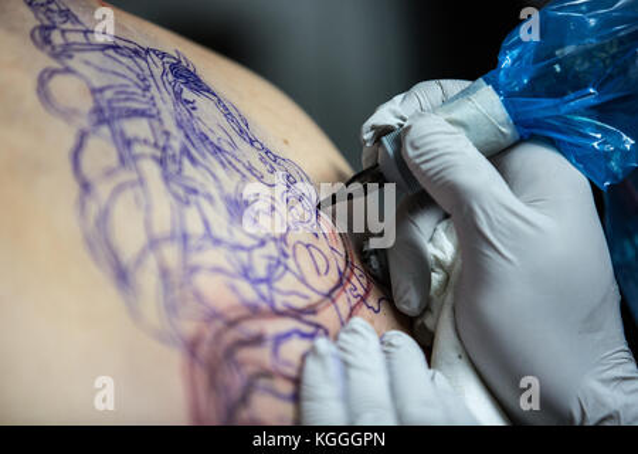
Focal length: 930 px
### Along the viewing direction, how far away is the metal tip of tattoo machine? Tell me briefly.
Its depth is about 0.404 meters.

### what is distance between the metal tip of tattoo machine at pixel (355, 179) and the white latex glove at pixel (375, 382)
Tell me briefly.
Around 0.099 meters.

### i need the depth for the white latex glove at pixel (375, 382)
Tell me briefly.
It's 0.342 meters away.

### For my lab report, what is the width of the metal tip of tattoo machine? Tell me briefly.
Looks like 0.009 meters.

